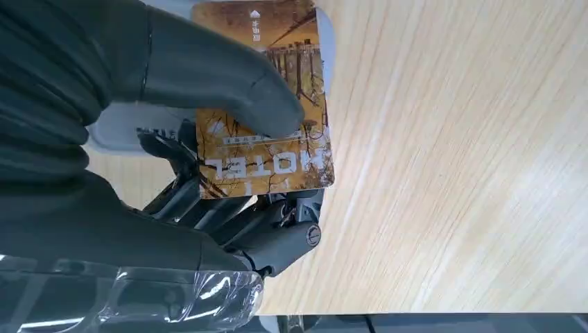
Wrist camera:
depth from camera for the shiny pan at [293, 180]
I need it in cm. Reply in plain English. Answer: I'd need a view that shows the shiny pan, and this one doesn't.
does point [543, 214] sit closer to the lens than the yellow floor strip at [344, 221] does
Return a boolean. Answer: I don't see any yellow floor strip in this image.
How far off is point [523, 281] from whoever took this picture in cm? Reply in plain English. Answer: Estimated at 31.9 centimetres.
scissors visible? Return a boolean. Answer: false
